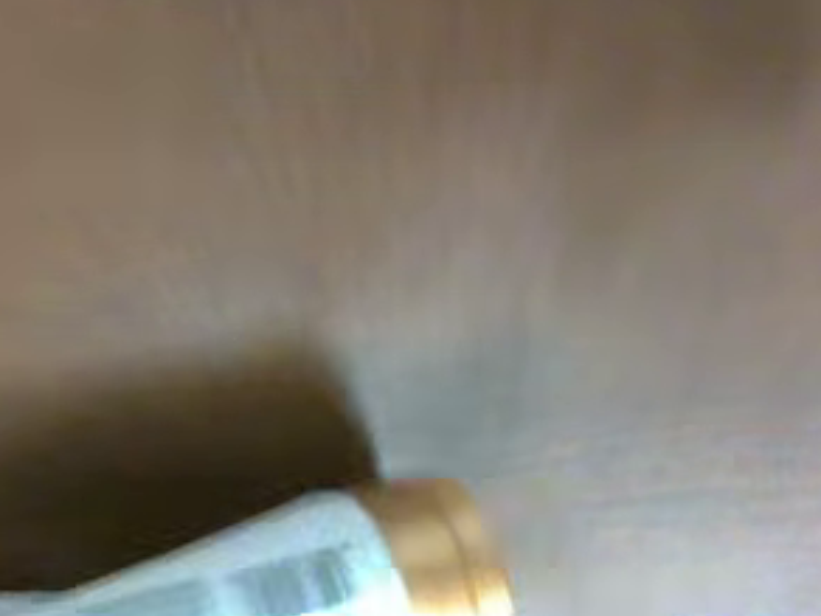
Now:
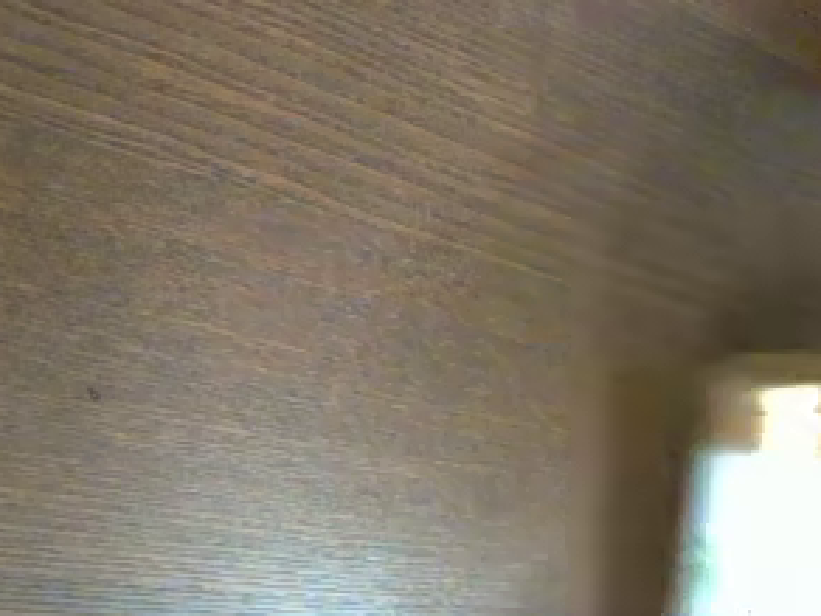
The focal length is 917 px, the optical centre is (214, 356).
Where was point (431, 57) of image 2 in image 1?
out of view
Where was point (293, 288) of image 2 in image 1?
out of view
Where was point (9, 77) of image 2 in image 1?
out of view
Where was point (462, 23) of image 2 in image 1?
out of view
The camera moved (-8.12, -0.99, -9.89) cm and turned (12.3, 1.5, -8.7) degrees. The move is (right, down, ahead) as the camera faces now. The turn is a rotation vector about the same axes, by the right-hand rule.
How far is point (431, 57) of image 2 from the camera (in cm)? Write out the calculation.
Match in image 1: out of view, so can't triangulate
Depth by eye ≈ 29.7 cm
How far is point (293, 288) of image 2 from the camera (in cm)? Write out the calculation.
Match in image 1: out of view, so can't triangulate
Depth by eye ≈ 29.3 cm
